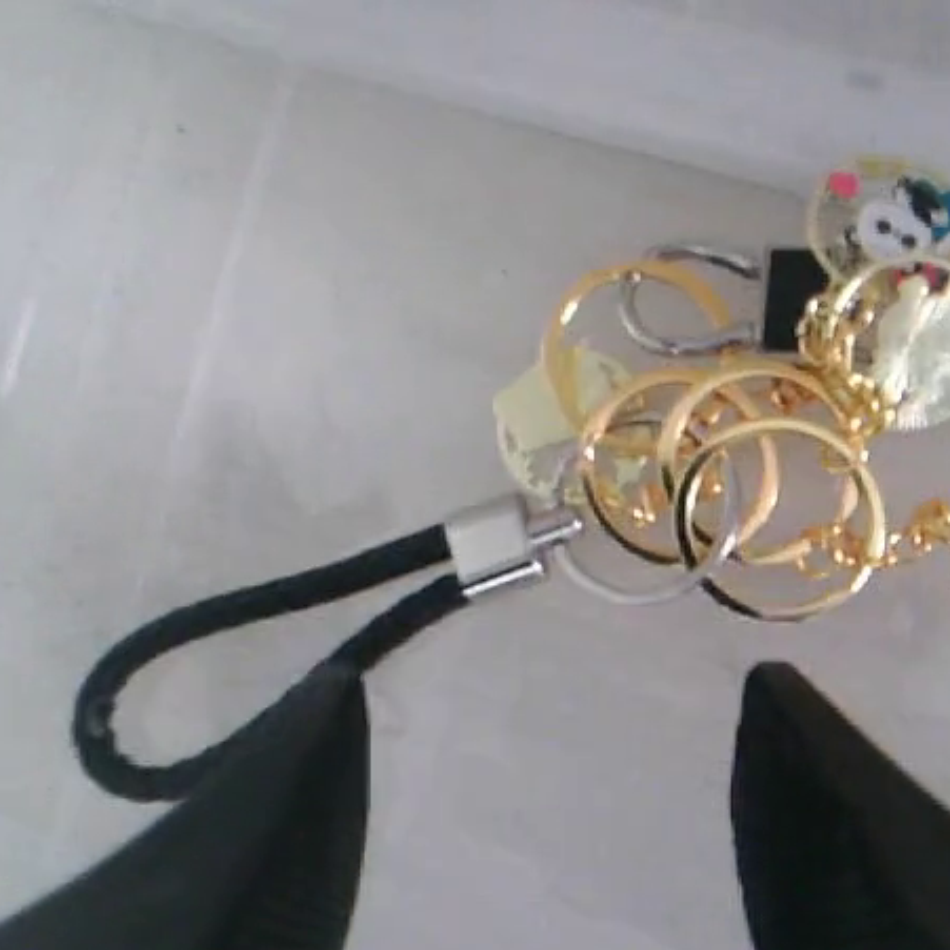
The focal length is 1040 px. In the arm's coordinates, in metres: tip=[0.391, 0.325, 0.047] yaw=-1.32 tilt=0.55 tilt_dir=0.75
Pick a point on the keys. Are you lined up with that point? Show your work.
Keys: at (700, 456)
Spot straight below the gripper: (639, 690)
Gap right in the picture ~ 0.013 m
Gap up in the picture ~ 0.037 m
Picture right, in the arm's axes = (cos(yaw), sin(yaw)) = (cos(-1.32), sin(-1.32)) = (0.248, -0.969)
Picture up, in the arm's axes = (-sin(yaw), cos(yaw)) = (0.969, 0.248)
Move = gap right * picture right + gap up * picture up = 0.013 * (0.248, -0.969) + 0.037 * (0.969, 0.248) = (0.039, -0.003) m
Target = tip + move = (0.391, 0.325) + (0.039, -0.003) = (0.430, 0.322) m
Length of the move = sqrt(0.039**2 + (-0.003)**2) = 0.039 m
Lined up (within 0.02 m)? 0.039 >= 0.02, so no
